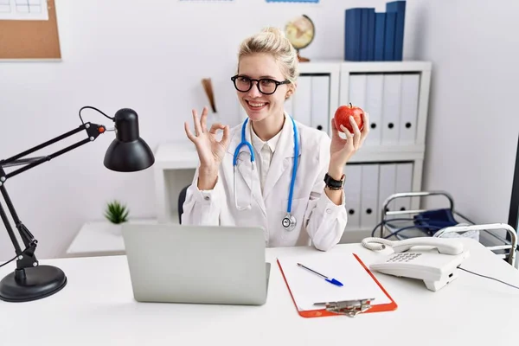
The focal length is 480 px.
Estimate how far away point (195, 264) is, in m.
1.104
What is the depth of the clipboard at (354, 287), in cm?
121.5
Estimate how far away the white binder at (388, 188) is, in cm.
256.2
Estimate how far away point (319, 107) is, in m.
2.438
